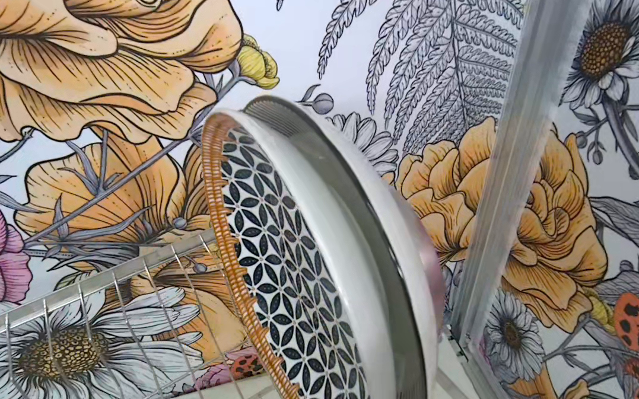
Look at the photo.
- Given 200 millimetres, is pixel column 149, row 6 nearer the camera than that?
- no
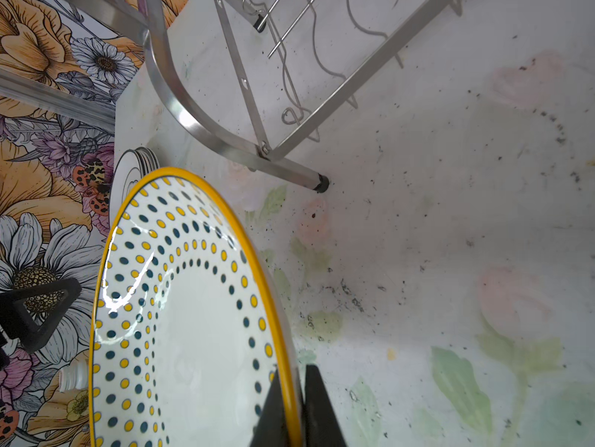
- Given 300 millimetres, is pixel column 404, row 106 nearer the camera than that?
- yes
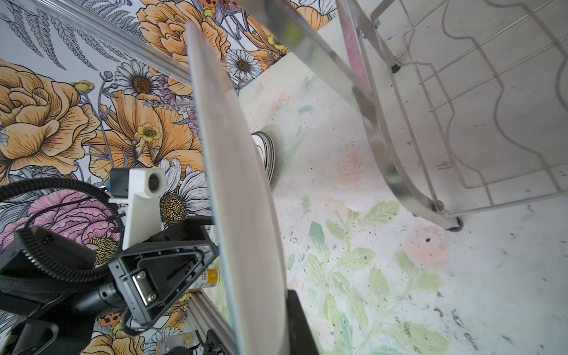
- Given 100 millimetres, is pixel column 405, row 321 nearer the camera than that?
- no
